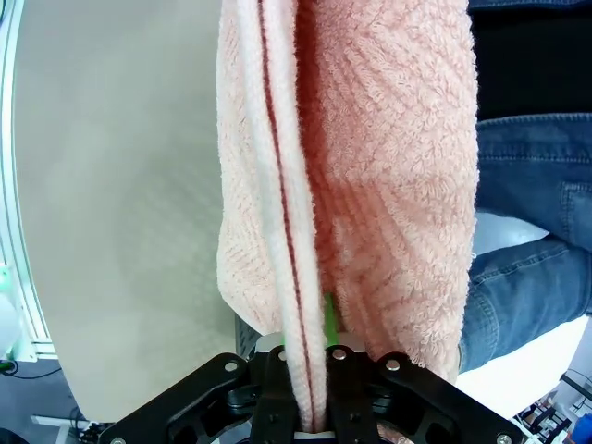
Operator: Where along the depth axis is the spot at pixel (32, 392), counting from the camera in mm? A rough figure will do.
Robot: Its depth is about 1288 mm.
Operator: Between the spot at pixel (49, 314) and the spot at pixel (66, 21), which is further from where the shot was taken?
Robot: The more distant is the spot at pixel (49, 314).
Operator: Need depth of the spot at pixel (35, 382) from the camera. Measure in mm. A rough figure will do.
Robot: Roughly 1283 mm from the viewpoint.
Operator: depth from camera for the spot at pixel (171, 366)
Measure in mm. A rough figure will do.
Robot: Roughly 542 mm from the viewpoint.
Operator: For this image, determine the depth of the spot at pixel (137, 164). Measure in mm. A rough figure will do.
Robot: Depth: 442 mm.
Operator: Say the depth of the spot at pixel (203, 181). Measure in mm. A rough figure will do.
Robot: About 478 mm from the camera.
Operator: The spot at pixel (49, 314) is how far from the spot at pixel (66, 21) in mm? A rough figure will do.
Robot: roughly 477 mm
